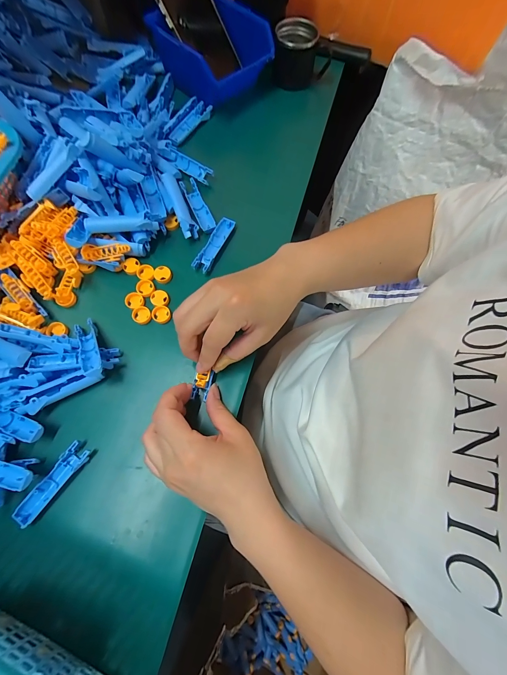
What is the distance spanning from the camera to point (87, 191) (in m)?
0.29

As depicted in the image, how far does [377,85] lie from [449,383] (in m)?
0.56

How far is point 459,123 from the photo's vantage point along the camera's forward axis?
1.336ft

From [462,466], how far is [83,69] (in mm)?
634

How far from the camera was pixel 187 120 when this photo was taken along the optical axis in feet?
1.34

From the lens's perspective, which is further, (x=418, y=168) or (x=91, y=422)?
(x=418, y=168)

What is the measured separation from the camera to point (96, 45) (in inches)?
16.70

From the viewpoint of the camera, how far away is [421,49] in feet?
1.34

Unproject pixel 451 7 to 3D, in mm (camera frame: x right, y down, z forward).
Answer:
(365, -600, 571)

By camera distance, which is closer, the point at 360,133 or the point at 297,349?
the point at 297,349

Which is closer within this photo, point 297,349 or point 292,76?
point 297,349

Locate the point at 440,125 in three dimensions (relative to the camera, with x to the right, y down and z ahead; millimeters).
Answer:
(262, -292, 419)

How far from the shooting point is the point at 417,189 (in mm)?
482

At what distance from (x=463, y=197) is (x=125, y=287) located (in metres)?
0.37

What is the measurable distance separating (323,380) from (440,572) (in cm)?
18.9

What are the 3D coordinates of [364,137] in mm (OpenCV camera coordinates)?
(176, -311, 471)

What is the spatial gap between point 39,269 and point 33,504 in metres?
0.23

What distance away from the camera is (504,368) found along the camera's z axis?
6.63 inches

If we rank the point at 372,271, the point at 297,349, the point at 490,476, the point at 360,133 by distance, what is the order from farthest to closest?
the point at 360,133
the point at 297,349
the point at 372,271
the point at 490,476

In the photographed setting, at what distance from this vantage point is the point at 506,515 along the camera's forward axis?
0.15 metres

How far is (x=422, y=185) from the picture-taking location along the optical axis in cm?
47.6

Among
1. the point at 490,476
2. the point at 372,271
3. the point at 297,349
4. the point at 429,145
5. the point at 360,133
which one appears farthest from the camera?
the point at 360,133

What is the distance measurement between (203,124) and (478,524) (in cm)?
52.6
